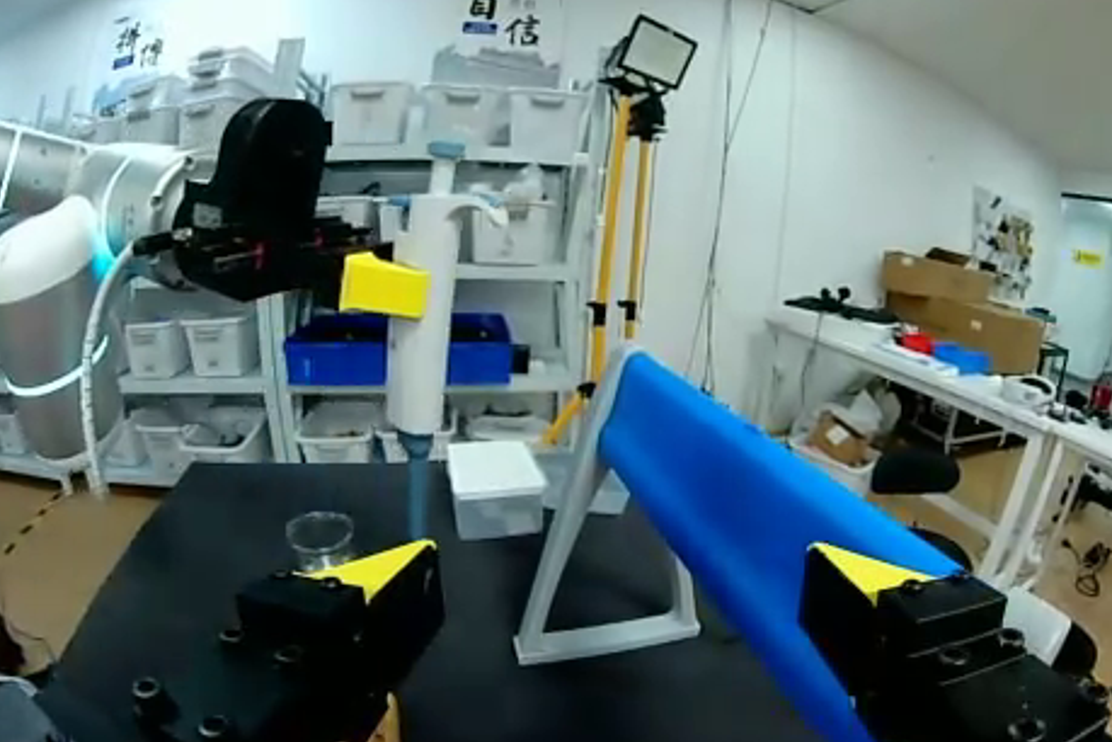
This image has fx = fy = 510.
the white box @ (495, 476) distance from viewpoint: 22 in.
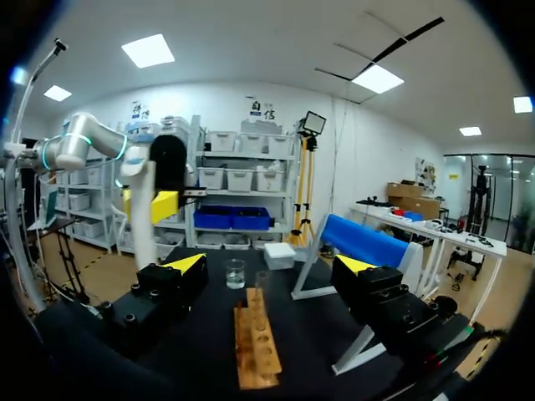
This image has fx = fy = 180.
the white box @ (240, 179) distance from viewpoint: 72 in.
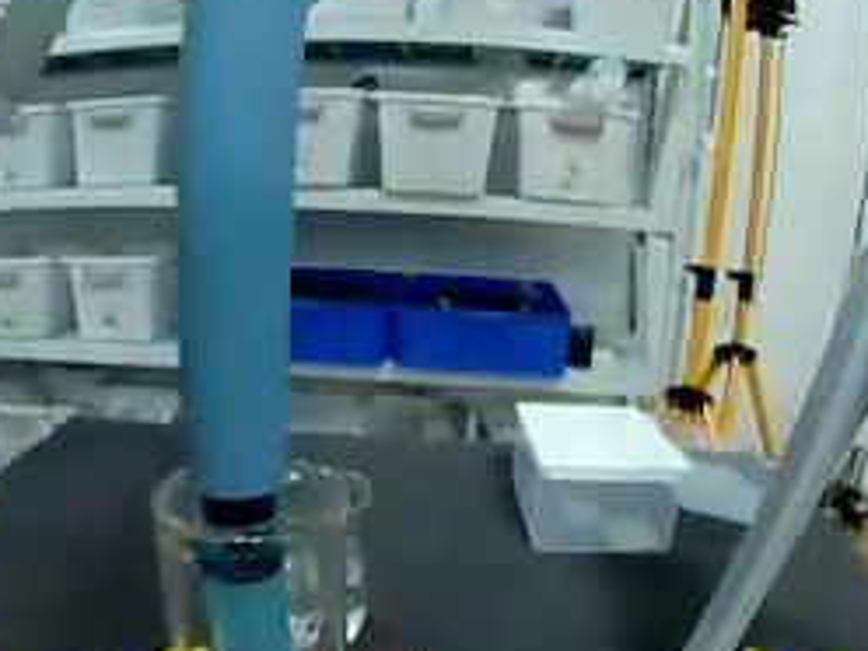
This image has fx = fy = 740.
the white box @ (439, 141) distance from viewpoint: 63 in.
